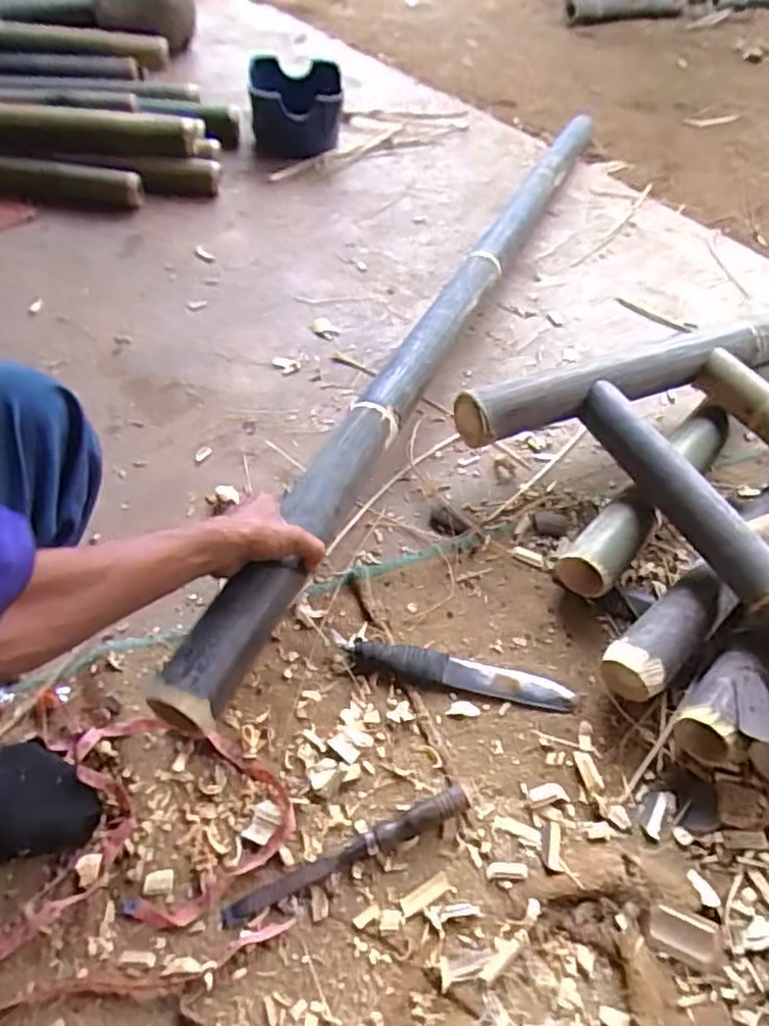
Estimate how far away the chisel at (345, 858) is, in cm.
60.8
